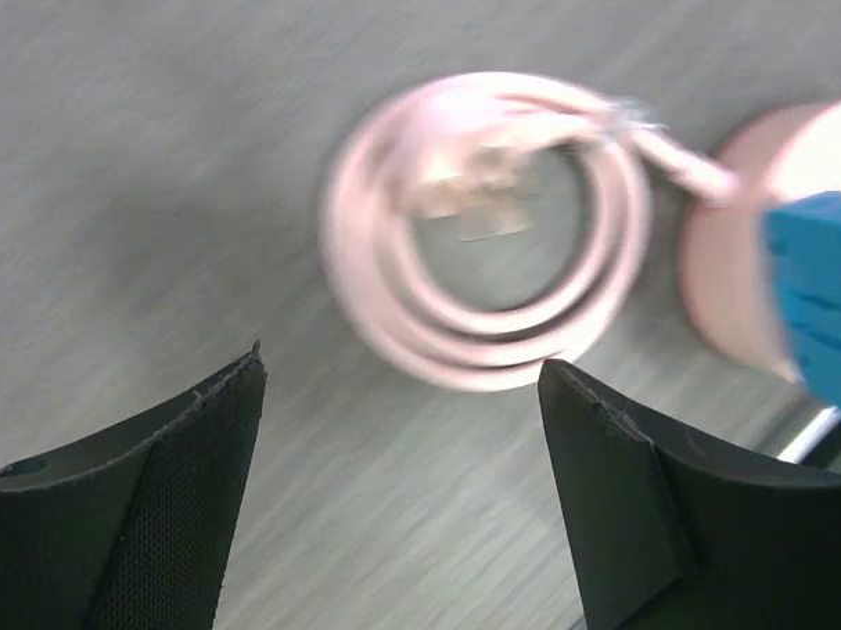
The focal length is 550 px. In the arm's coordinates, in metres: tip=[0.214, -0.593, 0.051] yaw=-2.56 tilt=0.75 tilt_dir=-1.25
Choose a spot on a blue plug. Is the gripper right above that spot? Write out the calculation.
Blue plug: at (812, 234)
Spot straight below the gripper: (385, 342)
Gap right in the image ≈ 0.109 m
Gap up in the image ≈ 0.036 m
Image right, in the arm's axes = (cos(yaw), sin(yaw)) = (cos(-2.56), sin(-2.56)) = (-0.836, -0.549)
Image up, in the arm's axes = (-sin(yaw), cos(yaw)) = (0.549, -0.836)
Move = gap right · image right + gap up · image up = 0.109 · (-0.836, -0.549) + 0.036 · (0.549, -0.836) = (-0.071, -0.090) m
New position = tip + move = (0.214, -0.593) + (-0.071, -0.090) = (0.143, -0.683) m
Distance to move = √((-0.071)² + (-0.090)²) = 0.115 m
Lined up (within 0.02 m)? 0.115 ≥ 0.02, so no
